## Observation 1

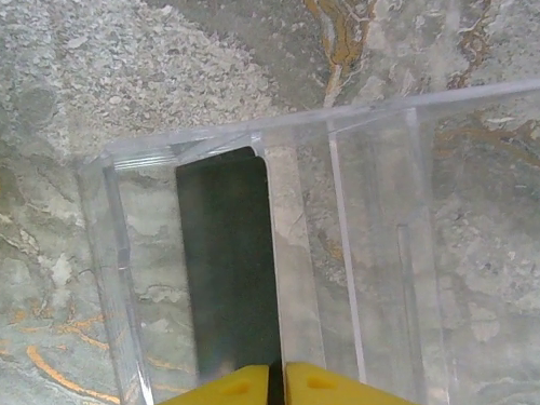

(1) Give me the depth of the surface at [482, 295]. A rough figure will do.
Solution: 6in
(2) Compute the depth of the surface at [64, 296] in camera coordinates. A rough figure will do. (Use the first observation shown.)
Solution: 5in
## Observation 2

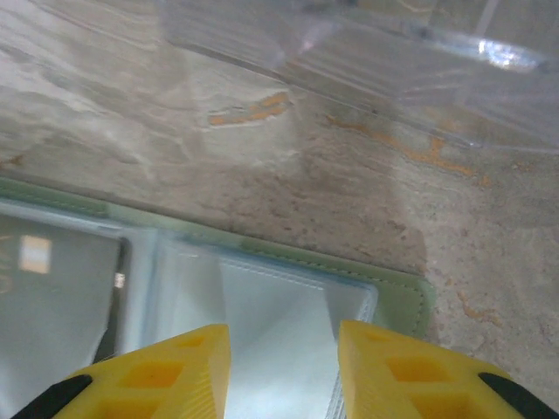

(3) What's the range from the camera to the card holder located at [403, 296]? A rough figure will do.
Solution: 4in
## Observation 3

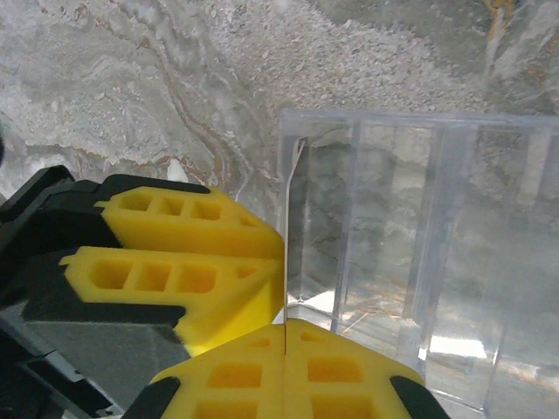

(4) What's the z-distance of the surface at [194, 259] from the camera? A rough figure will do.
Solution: 4in
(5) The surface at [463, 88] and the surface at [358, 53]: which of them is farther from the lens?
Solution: the surface at [358, 53]
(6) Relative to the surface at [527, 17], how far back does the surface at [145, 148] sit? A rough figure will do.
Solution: 5in
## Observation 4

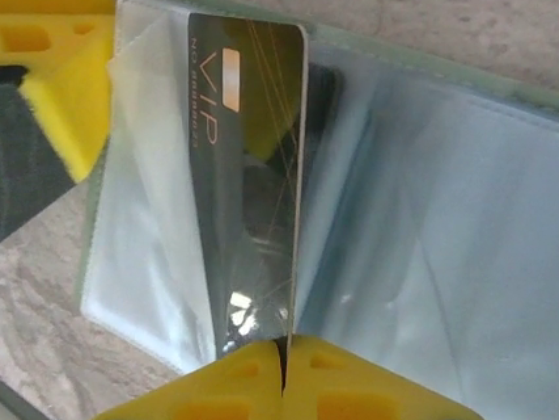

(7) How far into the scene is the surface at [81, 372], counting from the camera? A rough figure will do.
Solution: 7in
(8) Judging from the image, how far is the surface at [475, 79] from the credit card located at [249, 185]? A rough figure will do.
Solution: 2in
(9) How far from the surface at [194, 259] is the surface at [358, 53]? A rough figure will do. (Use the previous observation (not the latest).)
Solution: 5in
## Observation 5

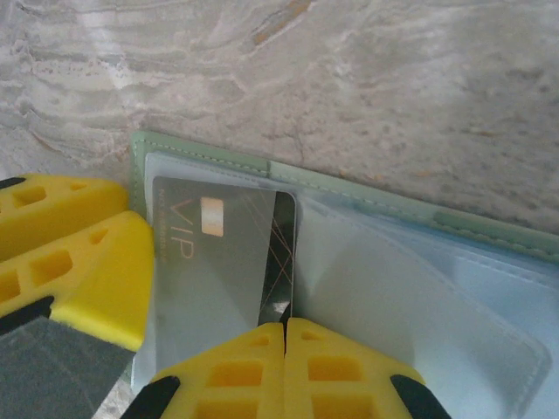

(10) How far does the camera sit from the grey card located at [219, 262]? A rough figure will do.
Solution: 4in
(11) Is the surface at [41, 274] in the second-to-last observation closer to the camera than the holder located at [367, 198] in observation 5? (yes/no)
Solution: no
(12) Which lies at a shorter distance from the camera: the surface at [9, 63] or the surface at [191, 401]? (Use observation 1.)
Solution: the surface at [191, 401]
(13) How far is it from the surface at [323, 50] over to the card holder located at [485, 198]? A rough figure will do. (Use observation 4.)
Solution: 2in
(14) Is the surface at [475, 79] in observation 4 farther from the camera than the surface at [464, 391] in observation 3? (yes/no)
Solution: no
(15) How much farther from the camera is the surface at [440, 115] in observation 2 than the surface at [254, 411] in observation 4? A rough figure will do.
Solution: 1in
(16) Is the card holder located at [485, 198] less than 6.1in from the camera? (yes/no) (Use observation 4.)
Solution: yes
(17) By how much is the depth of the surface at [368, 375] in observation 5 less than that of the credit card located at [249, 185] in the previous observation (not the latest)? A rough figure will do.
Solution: 2in
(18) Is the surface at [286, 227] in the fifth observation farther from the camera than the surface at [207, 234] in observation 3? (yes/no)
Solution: no
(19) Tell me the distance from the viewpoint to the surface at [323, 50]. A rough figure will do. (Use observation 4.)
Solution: 4in
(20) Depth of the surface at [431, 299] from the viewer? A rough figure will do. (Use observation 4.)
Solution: 4in
